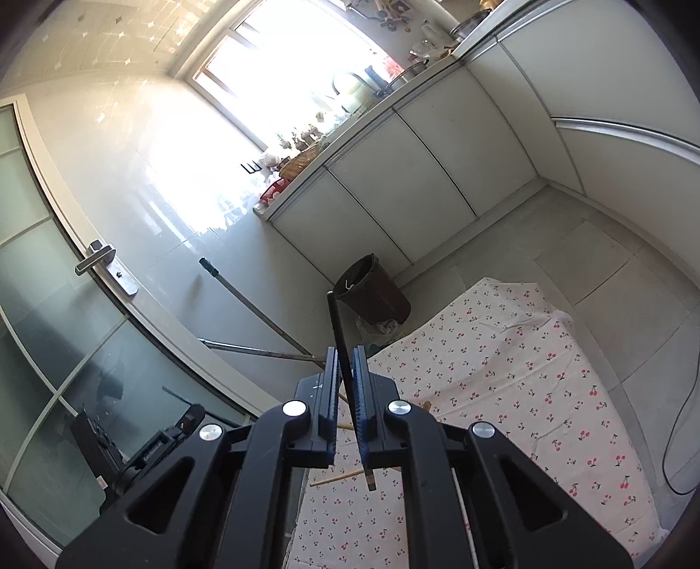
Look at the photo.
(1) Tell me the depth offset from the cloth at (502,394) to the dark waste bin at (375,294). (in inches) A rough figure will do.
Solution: approximately 30 inches
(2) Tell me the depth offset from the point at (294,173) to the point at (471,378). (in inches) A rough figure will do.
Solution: approximately -32 inches
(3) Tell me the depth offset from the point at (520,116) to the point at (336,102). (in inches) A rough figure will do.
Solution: approximately 27 inches
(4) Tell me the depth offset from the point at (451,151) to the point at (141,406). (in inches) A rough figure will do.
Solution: approximately -24 inches
